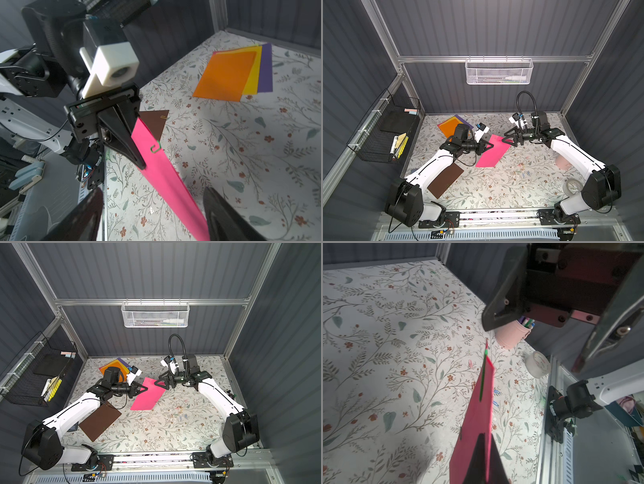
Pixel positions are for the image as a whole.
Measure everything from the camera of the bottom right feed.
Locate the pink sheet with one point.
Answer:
[475,416]

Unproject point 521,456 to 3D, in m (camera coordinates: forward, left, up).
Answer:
(0.347, -0.099, -0.223)

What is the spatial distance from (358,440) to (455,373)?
0.710ft

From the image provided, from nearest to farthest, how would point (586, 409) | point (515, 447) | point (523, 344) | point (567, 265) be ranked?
1. point (567, 265)
2. point (515, 447)
3. point (586, 409)
4. point (523, 344)

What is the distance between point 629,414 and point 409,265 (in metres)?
1.168

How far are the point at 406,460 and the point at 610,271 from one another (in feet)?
1.158

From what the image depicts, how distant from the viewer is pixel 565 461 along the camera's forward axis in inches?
16.08

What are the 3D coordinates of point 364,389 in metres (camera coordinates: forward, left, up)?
(0.255, 0.224, -0.046)

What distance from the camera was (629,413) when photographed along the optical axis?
71.9cm

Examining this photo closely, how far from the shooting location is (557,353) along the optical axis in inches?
27.36

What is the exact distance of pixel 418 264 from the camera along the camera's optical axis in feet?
1.743

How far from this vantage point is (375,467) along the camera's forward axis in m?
0.214

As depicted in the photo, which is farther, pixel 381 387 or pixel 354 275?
pixel 354 275

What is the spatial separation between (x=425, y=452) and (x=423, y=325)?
305mm

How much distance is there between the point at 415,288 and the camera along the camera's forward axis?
454mm

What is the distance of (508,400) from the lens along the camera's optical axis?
41.8 centimetres

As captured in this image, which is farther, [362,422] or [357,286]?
[357,286]

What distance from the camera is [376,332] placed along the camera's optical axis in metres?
0.319
